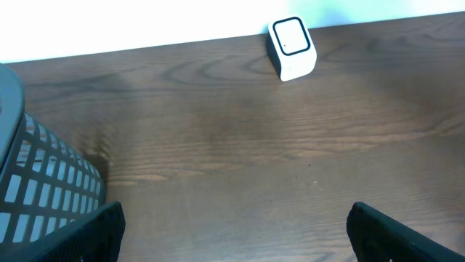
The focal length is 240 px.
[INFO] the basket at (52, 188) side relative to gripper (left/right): left
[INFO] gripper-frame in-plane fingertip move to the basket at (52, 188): 22.4 centimeters left, 11.8 centimeters down
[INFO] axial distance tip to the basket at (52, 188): 15.6 centimeters
